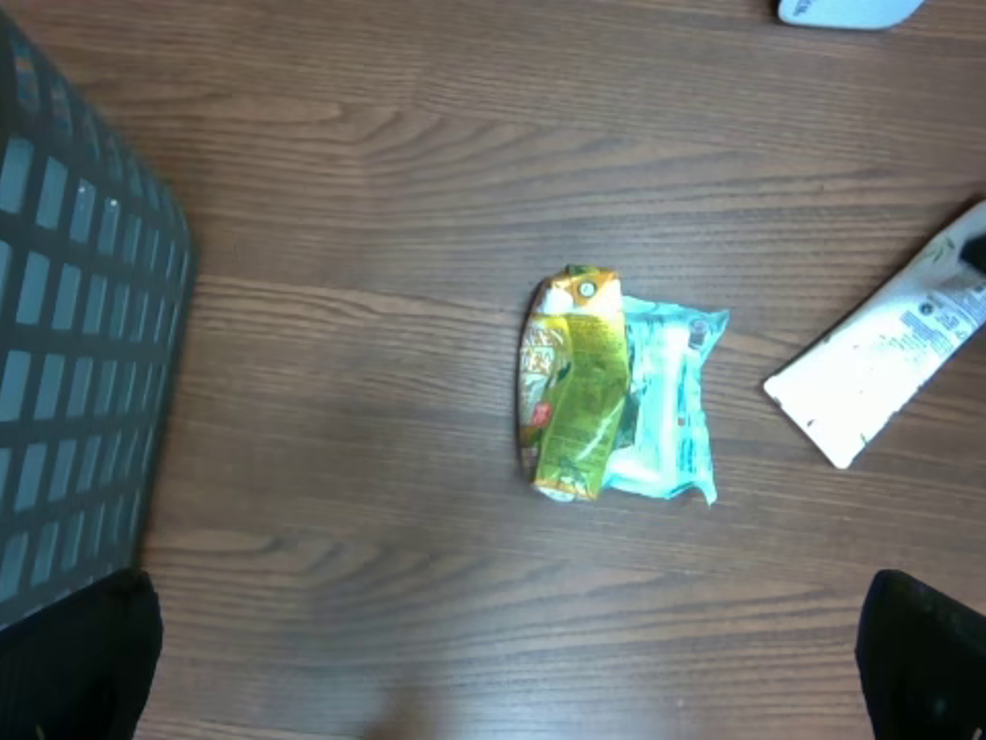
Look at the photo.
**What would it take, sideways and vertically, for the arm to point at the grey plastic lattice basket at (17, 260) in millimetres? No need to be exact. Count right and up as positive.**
-167, 6

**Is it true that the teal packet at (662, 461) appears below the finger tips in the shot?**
no

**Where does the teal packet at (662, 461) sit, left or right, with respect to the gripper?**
right

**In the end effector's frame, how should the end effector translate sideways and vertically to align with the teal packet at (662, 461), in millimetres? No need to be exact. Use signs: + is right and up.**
99, -152

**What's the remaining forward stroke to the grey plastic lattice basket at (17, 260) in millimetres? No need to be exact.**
153

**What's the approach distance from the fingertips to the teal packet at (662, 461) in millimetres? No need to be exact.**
266

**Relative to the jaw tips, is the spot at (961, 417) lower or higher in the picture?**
higher

